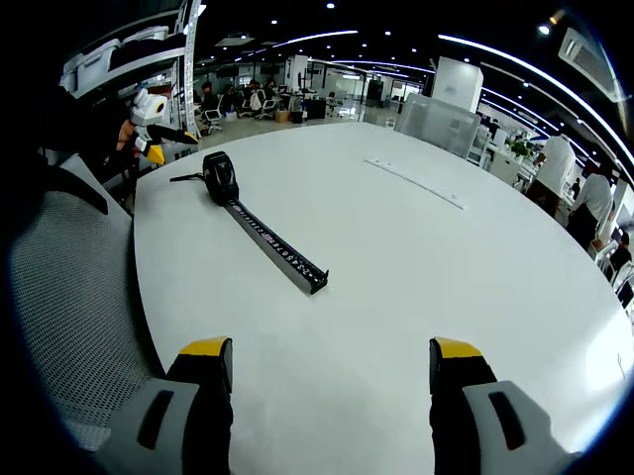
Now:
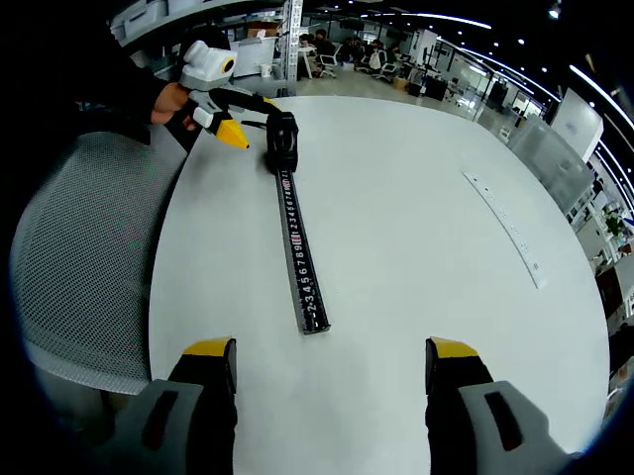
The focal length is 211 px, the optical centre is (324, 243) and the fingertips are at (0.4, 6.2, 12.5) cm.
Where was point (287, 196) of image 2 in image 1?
[243, 214]
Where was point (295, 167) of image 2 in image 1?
[238, 195]
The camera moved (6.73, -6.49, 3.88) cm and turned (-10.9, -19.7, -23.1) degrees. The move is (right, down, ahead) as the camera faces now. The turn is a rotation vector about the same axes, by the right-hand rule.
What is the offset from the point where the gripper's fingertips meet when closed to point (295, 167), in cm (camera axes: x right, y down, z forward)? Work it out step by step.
Match in image 1: (238, 195)
Lens distortion: too large to triangulate
Estimated depth ~ 30.7 cm
Right of the camera ~ -4.4 cm
Down from the camera ~ -11.7 cm
From the fingertips = (right, down, depth) - fingertips = (-4.4, -11.7, 30.7) - (0.4, 6.2, 12.5) = (-4.8, -17.9, 18.2) cm
Between the fingers? no
